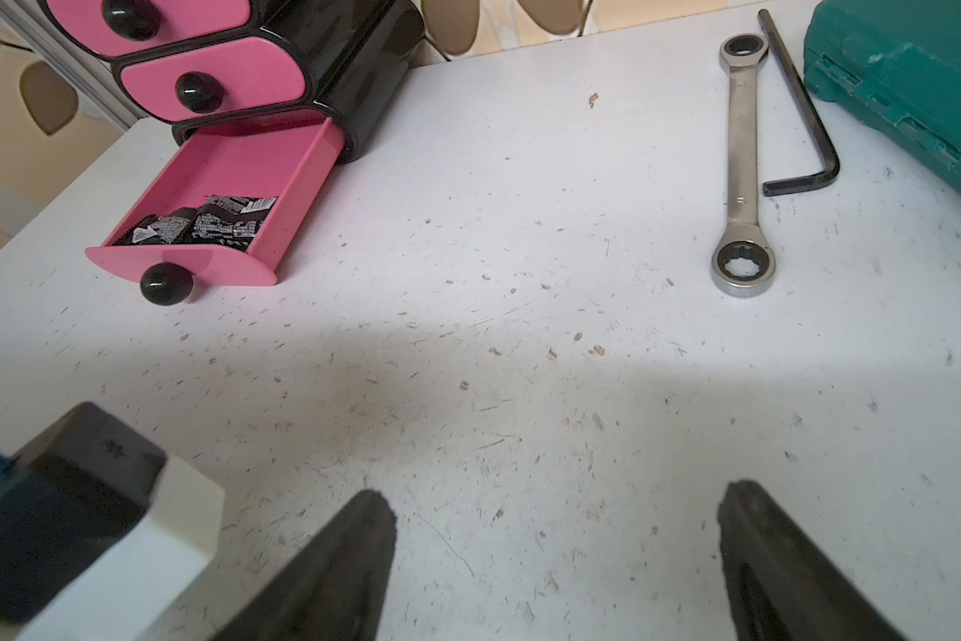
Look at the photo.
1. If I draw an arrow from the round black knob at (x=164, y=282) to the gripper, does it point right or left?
Right.
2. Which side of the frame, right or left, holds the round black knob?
Left.
